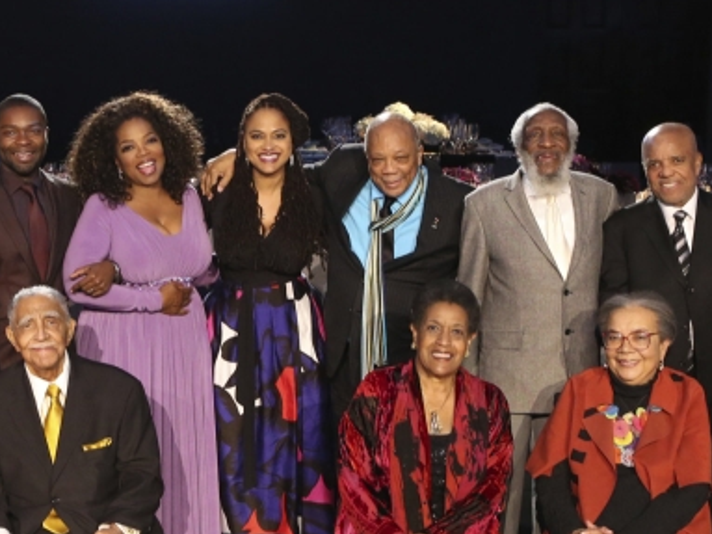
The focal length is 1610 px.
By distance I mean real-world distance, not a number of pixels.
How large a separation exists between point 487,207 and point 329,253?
1.61 feet

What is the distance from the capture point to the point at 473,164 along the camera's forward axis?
36.2ft

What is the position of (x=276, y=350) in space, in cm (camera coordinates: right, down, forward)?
(-24, 25, 484)

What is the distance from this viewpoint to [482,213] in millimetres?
4913

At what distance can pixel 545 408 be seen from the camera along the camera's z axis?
4.89 meters

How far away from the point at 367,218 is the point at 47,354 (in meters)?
1.16

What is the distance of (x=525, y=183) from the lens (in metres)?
4.96

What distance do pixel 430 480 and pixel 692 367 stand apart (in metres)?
1.13

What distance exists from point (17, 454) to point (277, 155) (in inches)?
45.4

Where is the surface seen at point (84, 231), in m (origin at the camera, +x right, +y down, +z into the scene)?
(-0.81, -0.11, 4.74)

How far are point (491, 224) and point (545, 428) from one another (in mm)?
718

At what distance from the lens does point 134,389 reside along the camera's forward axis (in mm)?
4322

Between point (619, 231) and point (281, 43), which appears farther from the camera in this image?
point (281, 43)

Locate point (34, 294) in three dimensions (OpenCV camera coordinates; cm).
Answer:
(-85, 7, 421)

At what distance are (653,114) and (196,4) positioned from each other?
4.30m

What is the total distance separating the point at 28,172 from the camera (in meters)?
4.99

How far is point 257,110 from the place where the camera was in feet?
15.5

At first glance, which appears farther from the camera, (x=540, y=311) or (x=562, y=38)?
(x=562, y=38)

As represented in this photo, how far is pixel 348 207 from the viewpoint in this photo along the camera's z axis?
16.1 feet

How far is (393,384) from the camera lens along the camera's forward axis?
4360 mm
